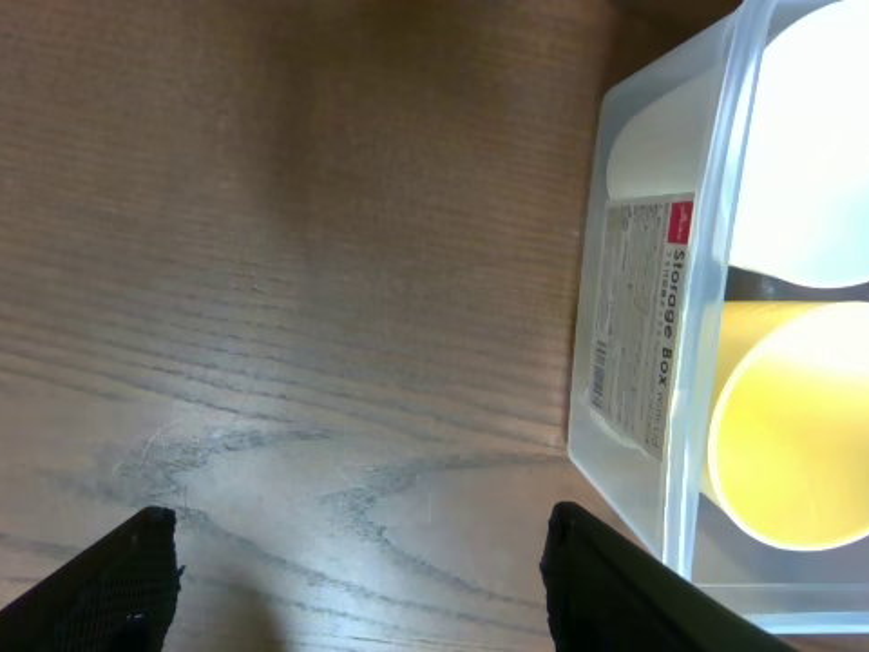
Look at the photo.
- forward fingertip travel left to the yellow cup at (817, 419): 0.097 m
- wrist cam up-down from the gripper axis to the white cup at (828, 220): Up: 0.025 m
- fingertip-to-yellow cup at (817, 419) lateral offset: Right: 0.163 m
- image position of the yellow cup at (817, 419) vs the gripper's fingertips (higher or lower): Higher
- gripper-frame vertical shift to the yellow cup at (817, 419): Down: 0.045 m
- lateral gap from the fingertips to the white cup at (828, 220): Right: 0.143 m
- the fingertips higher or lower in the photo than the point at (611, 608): Higher
